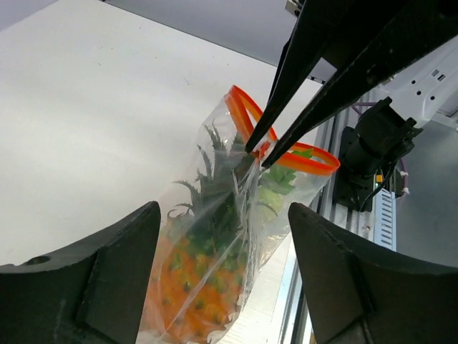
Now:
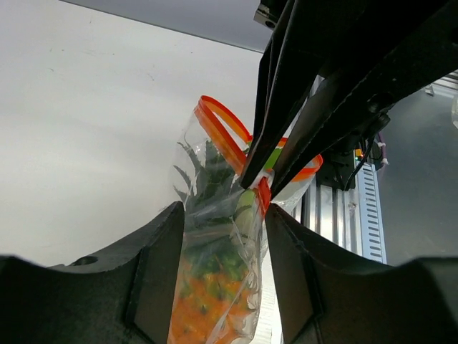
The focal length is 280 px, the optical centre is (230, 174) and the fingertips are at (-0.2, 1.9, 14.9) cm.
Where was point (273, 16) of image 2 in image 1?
[300, 5]
